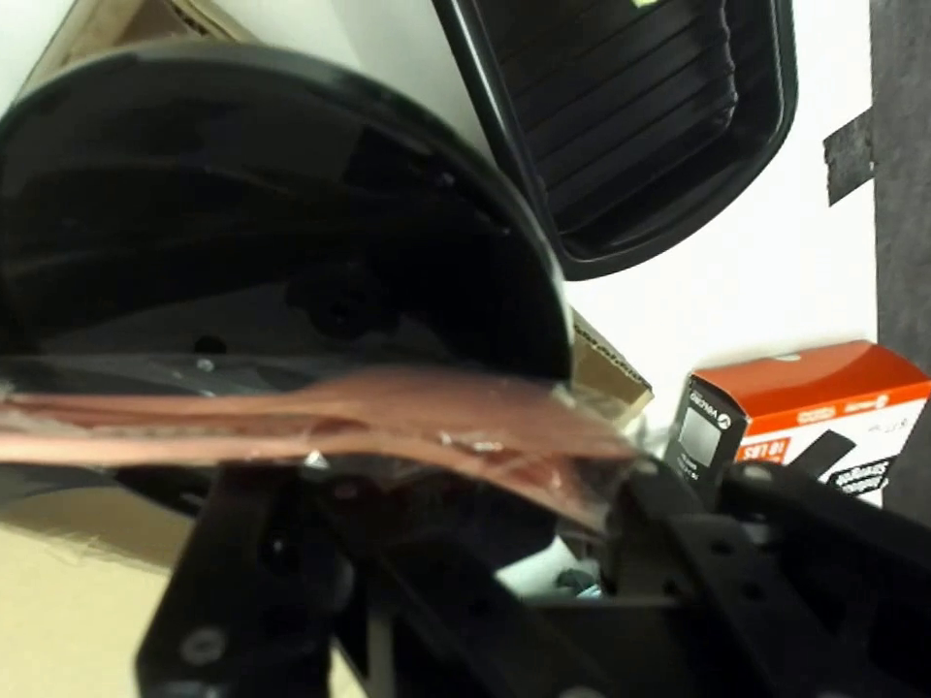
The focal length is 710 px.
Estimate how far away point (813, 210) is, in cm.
42.8
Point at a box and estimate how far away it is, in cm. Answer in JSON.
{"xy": [812, 410], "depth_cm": 45.7}
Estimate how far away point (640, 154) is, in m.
0.362
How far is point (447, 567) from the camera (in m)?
0.095
